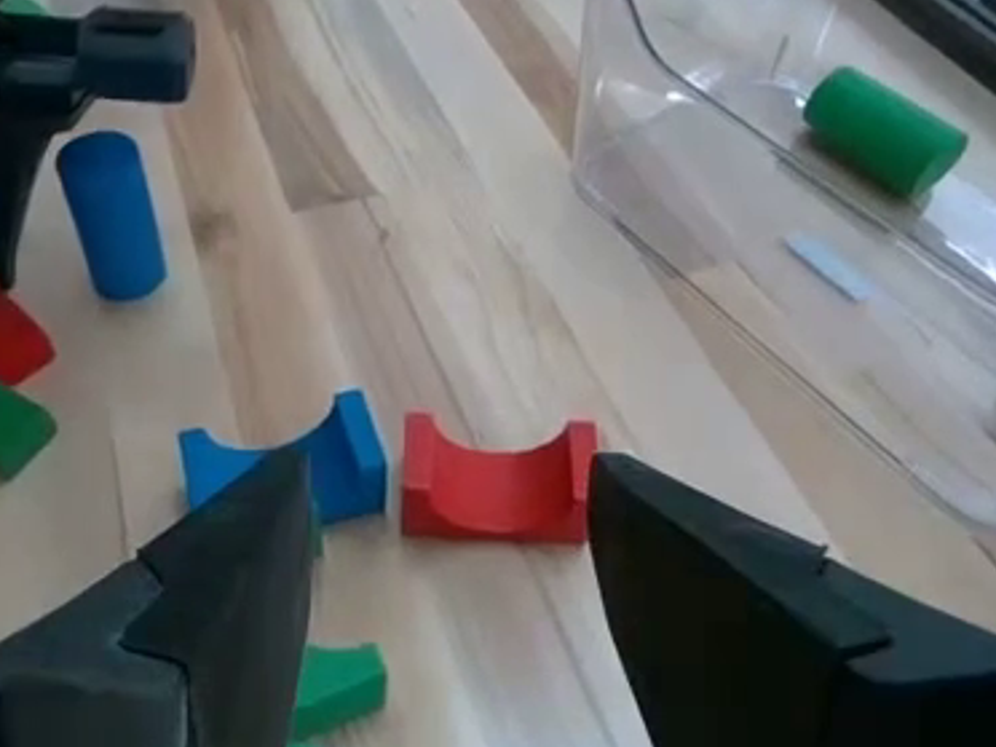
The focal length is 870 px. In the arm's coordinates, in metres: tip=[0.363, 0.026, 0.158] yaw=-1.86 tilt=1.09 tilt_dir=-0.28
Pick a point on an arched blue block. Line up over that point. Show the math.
Arched blue block: pixel (349, 469)
Spot straight below the gripper: below the picture
Gap right in the picture ≈ -0.025 m
Gap up in the picture ≈ 0.093 m
Picture right, in the arm's axes = (cos(yaw), sin(yaw)) = (cos(-1.86), sin(-1.86)) = (-0.285, -0.958)
Picture up, in the arm's axes = (-sin(yaw), cos(yaw)) = (0.958, -0.285)
Move = gap right × picture right + gap up × picture up = -0.025 × (-0.285, -0.958) + 0.093 × (0.958, -0.285) = (0.096, -0.003) m
Goal = tip + move = (0.363, 0.026) + (0.096, -0.003) = (0.459, 0.023) m
Length of the move = √(0.096² + (-0.003)²) = 0.096 m
Lined up before moving (within 0.02 m)? 0.096 ≥ 0.02, so no
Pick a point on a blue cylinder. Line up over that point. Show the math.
Blue cylinder: pixel (113, 212)
Spot straight below the gripper: below the picture
Gap right in the picture ≈ -0.111 m
Gap up in the picture ≈ 0.183 m
Picture right, in the arm's axes = (cos(yaw), sin(yaw)) = (cos(-1.86), sin(-1.86)) = (-0.285, -0.958)
Picture up, in the arm's axes = (-sin(yaw), cos(yaw)) = (0.958, -0.285)
Move = gap right × picture right + gap up × picture up = -0.111 × (-0.285, -0.958) + 0.183 × (0.958, -0.285) = (0.207, 0.054) m
Goal = tip + move = (0.363, 0.026) + (0.207, 0.054) = (0.570, 0.080) m
Length of the move = √(0.207² + 0.054²) = 0.214 m
Lined up before moving (within 0.02 m)? 0.214 ≥ 0.02, so no
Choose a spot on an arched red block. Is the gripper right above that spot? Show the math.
Arched red block: pixel (502, 485)
Spot straight below the gripper: below the picture
Gap right in the picture ≈ 0.024 m
Gap up in the picture ≈ 0.093 m
Picture right, in the arm's axes = (cos(yaw), sin(yaw)) = (cos(-1.86), sin(-1.86)) = (-0.285, -0.958)
Picture up, in the arm's axes = (-sin(yaw), cos(yaw)) = (0.958, -0.285)
Move = gap right × picture right + gap up × picture up = 0.024 × (-0.285, -0.958) + 0.093 × (0.958, -0.285) = (0.082, -0.049) m
Goal = tip + move = (0.363, 0.026) + (0.082, -0.049) = (0.445, -0.023) m
Length of the move = √(0.082² + (-0.049)²) = 0.096 m
Lined up (within 0.02 m)? 0.096 ≥ 0.02, so no
